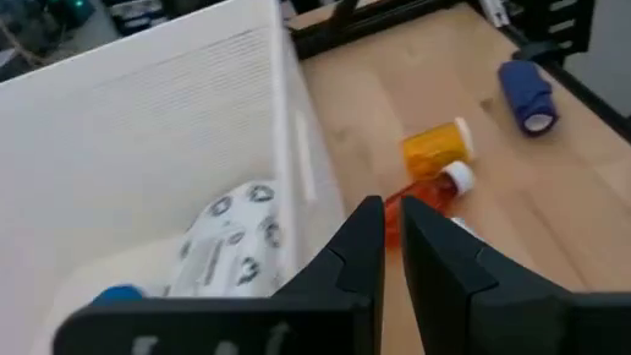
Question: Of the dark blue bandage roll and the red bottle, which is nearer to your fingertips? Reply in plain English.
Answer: That would be the red bottle.

